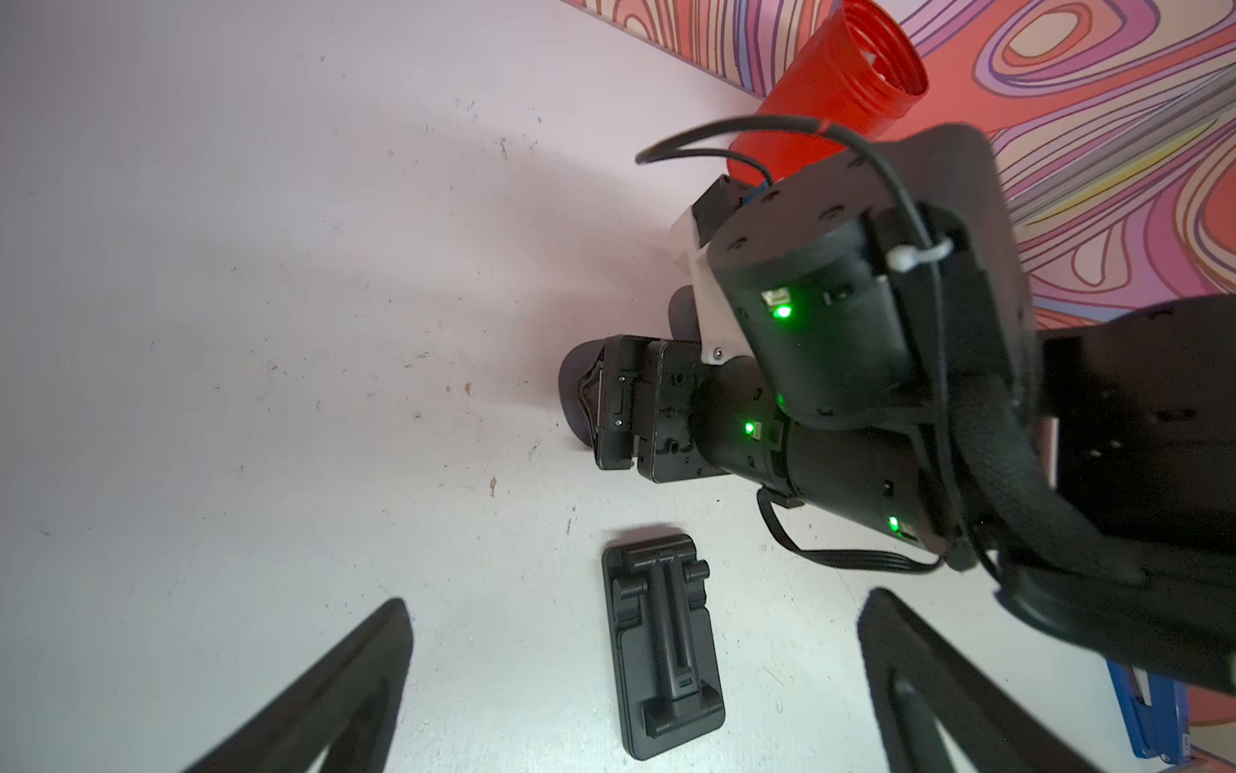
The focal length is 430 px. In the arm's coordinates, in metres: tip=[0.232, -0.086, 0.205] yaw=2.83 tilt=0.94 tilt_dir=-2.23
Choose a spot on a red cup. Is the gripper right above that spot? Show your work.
Red cup: at (852, 82)
Going straight down, the gripper lands at: (484, 590)
Error right in the picture ≈ 0.230 m
Error up in the picture ≈ 0.361 m
Picture right, in the arm's axes = (cos(yaw), sin(yaw)) = (cos(2.83), sin(2.83)) = (-0.952, 0.307)
Picture up, in the arm's axes = (-sin(yaw), cos(yaw)) = (-0.307, -0.952)
Move = error right · picture right + error up · picture up = 0.230 · (-0.952, 0.307) + 0.361 · (-0.307, -0.952) = (-0.330, -0.273) m
New position = tip + move = (0.232, -0.086) + (-0.330, -0.273) = (-0.098, -0.359) m
Distance to move = √((-0.330)² + (-0.273)²) = 0.428 m
Lined up (within 0.02 m)? 0.428 ≥ 0.02, so no
